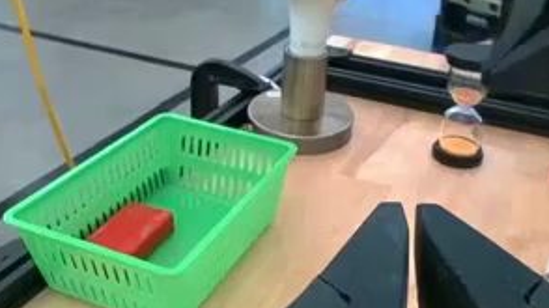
Query: For a two-finger grasp, how wide is the basket at (x=200, y=168) (cm)?
Result: 16.6
Query: At what distance from the camera does the basket at (x=200, y=168) appear (cm)?
Result: 44.6
